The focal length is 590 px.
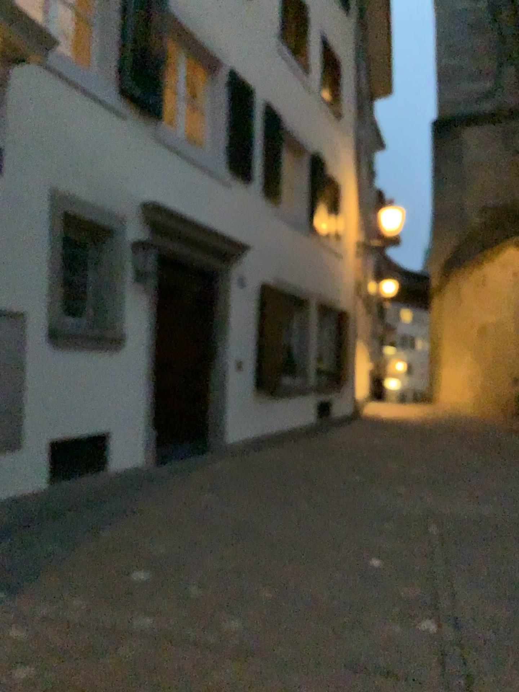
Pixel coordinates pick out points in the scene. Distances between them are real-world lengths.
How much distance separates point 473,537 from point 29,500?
3.41m

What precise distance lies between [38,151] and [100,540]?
291 centimetres

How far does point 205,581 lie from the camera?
347cm

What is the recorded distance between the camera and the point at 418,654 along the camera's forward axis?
277 centimetres

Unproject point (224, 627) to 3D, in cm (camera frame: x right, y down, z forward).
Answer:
(-17, 143, 293)

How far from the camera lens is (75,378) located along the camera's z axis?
496cm

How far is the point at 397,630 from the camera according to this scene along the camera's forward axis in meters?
3.00

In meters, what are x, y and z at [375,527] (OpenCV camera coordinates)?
(0.94, 1.51, 4.73)

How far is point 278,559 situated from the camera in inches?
153

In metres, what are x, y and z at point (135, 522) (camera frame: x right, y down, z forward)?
(-0.94, 1.40, 4.50)

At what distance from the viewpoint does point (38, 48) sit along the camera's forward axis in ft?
10.2

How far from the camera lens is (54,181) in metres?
4.66

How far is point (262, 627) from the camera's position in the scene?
9.67 feet

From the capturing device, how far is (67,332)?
16.0 ft

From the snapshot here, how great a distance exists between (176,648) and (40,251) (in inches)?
121
